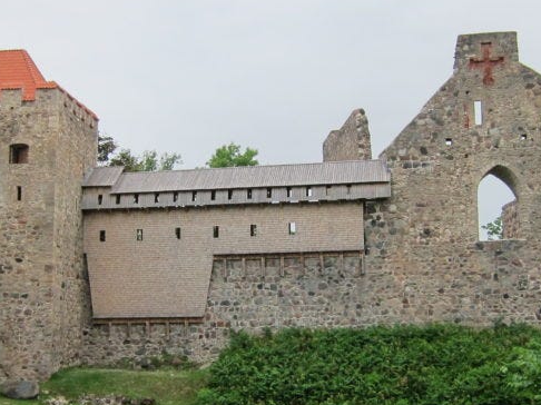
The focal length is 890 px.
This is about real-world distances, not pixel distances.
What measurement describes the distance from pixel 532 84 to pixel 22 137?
14.8 m

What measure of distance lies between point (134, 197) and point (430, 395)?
10717 millimetres

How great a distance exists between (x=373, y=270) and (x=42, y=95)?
1071 centimetres

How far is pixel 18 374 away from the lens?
78.7ft

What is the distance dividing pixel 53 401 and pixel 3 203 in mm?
5961

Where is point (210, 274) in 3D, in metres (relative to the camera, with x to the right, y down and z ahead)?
(-1.74, 2.10, 26.05)

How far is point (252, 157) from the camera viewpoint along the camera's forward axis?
40.5m

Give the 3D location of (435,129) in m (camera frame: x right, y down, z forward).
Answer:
(4.89, -2.15, 26.51)

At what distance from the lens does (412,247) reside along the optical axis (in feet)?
84.9

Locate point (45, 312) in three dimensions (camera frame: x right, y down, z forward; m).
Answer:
(-6.13, 2.99, 24.21)

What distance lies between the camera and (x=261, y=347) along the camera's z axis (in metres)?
24.4

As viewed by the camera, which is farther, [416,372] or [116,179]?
[116,179]

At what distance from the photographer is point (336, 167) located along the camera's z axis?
27.0 meters

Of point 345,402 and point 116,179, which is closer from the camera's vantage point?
point 345,402

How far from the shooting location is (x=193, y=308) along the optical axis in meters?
25.9

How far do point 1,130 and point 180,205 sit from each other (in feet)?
18.1

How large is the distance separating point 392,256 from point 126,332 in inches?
319

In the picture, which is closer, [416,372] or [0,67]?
[416,372]

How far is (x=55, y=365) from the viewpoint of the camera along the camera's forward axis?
2443 centimetres

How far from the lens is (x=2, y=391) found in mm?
23395

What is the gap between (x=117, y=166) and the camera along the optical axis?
28.1 meters
